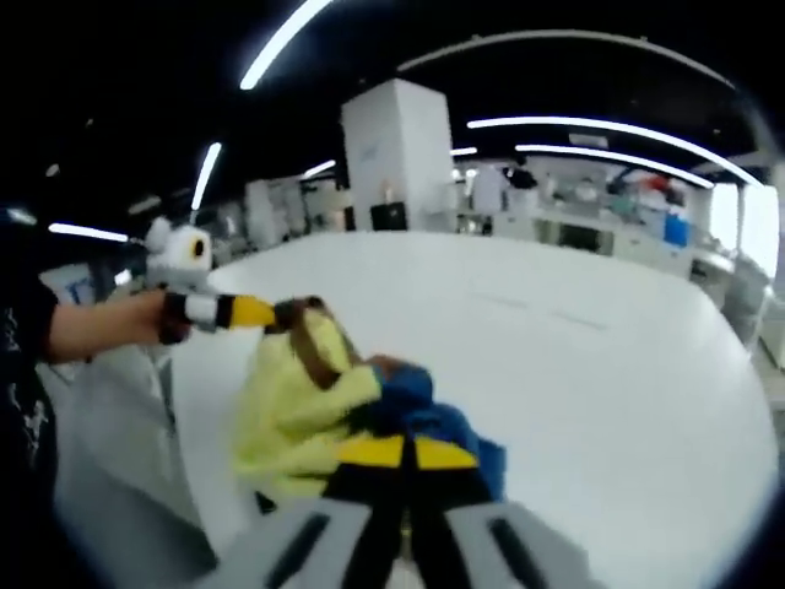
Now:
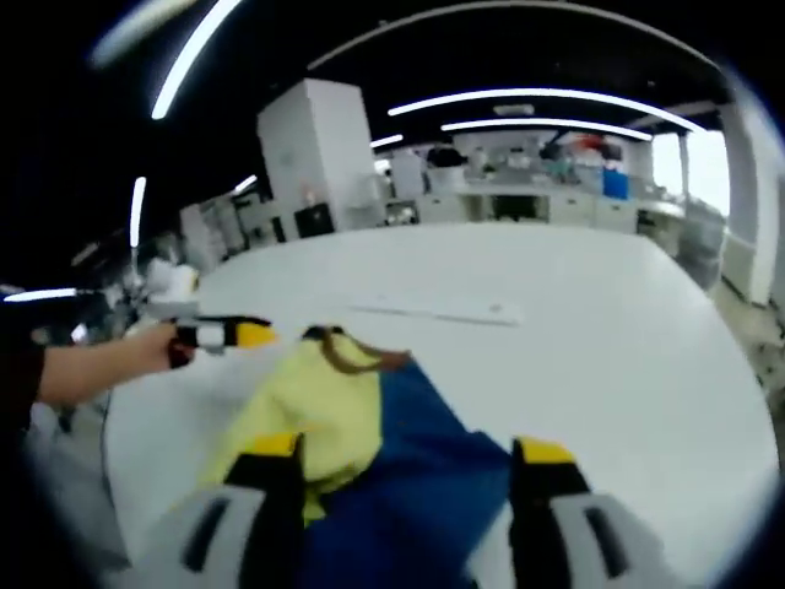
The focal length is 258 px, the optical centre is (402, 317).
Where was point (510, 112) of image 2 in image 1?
[584, 142]
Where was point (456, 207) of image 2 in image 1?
[528, 230]
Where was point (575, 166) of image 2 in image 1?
[639, 205]
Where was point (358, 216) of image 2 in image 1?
[432, 221]
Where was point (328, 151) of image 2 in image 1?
[411, 153]
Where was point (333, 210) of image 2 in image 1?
[408, 210]
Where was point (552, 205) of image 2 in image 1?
[616, 243]
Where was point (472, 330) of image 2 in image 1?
[578, 326]
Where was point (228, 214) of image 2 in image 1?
[294, 196]
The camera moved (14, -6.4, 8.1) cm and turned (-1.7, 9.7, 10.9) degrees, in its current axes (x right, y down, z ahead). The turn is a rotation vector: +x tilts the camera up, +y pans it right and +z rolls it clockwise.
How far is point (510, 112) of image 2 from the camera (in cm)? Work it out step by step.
Match in image 1: (584, 142)
Lens distortion: too large to triangulate
Estimated depth ≈ 409.5 cm
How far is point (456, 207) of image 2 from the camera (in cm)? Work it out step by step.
Match in image 1: (528, 230)
Lens distortion: too large to triangulate
Estimated depth ≈ 208.7 cm
